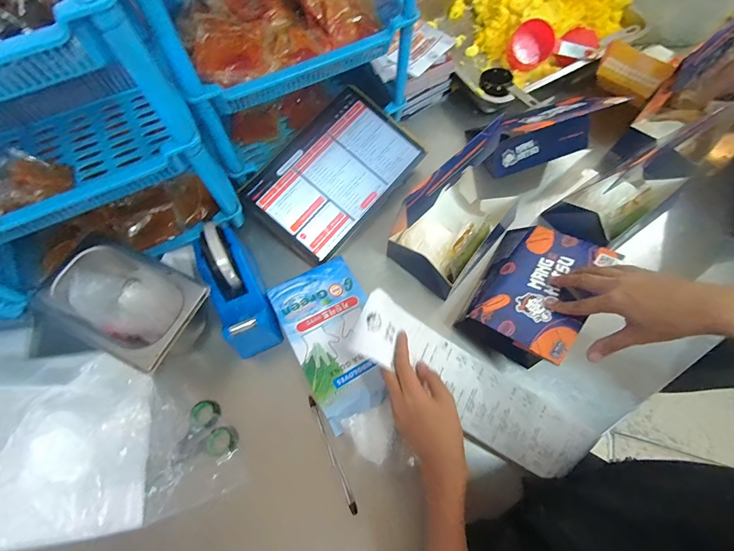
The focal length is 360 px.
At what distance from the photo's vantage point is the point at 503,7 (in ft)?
2.192

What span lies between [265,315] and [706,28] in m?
1.075

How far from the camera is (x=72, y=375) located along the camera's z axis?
1.402ft

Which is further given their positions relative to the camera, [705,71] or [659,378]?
[705,71]

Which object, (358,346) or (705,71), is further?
(705,71)

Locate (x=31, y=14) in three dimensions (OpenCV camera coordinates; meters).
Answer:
(-0.273, -0.212, 0.290)

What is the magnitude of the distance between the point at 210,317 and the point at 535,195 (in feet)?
1.744

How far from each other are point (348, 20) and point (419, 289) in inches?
14.86

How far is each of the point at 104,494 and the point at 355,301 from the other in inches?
13.68

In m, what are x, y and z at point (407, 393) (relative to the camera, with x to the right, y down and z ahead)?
(0.040, 0.116, 0.350)

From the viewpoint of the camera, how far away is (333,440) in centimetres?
42.4

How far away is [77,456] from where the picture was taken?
40.0cm

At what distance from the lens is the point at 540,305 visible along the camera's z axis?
1.370 feet

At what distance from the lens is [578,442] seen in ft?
1.349

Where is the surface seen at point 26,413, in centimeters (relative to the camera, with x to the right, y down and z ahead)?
(-37.3, 15.1, 39.1)

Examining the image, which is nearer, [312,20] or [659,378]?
[659,378]

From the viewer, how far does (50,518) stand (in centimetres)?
37.3

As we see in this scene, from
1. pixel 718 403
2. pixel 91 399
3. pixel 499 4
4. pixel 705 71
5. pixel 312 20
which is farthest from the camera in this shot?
pixel 718 403

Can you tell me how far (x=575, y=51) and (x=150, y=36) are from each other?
0.643 m

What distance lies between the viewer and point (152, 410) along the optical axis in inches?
17.09

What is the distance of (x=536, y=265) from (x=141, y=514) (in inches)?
21.50

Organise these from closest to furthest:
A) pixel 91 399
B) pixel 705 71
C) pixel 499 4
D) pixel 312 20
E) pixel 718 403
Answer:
pixel 91 399 < pixel 312 20 < pixel 705 71 < pixel 499 4 < pixel 718 403

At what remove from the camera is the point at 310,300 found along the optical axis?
1.547 ft
